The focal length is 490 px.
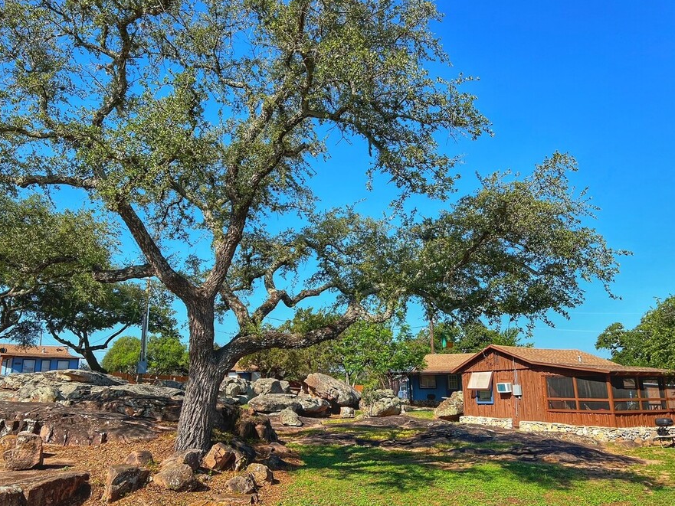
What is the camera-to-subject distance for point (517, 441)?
1867 centimetres

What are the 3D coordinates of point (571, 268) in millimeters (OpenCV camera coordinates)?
(5452, 357, 11327)

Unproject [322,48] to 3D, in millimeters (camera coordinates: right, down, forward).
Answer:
(-295, -3930, 9353)

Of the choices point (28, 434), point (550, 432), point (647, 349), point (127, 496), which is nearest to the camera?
point (127, 496)

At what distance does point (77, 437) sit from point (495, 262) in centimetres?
1097

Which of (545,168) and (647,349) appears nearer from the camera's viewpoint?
(545,168)

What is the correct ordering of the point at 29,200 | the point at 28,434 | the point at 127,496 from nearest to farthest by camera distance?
the point at 127,496 < the point at 28,434 < the point at 29,200

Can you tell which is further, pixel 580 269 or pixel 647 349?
pixel 647 349

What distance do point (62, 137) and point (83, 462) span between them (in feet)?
22.4

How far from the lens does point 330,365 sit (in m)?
45.3

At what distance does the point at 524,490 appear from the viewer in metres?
10.7

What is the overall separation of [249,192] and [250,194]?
0.30 feet

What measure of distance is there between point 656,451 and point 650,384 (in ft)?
23.0

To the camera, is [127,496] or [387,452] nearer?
[127,496]

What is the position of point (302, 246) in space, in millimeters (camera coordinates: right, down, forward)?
(-916, -178, 12596)

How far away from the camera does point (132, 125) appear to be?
911cm

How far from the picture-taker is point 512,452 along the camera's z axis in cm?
1618

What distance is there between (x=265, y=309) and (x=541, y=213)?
692cm

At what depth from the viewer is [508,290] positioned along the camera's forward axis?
12.1 m

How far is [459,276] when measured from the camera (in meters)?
12.3

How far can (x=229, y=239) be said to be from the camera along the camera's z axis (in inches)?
450

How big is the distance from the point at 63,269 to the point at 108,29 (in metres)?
5.87

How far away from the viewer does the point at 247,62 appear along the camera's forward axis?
11694mm
